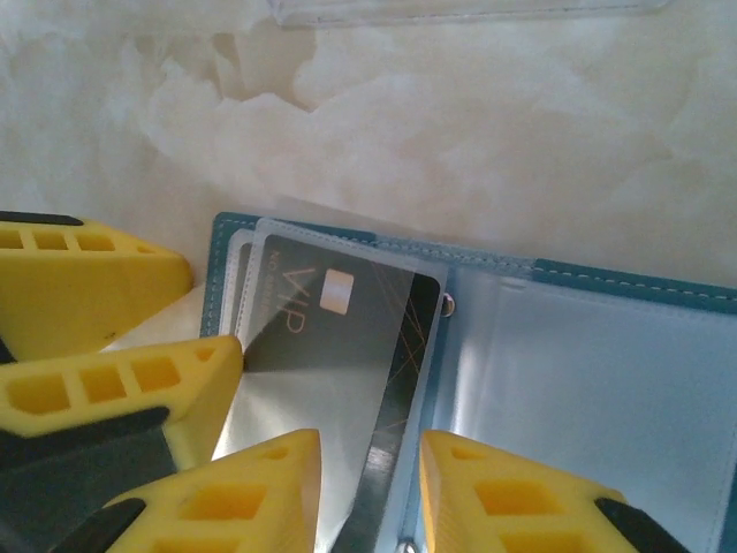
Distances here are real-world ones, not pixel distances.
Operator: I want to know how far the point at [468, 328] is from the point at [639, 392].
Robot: That's roughly 40 mm.
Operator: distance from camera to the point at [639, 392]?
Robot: Approximately 100 mm.
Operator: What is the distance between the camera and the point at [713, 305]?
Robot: Looks like 97 mm.
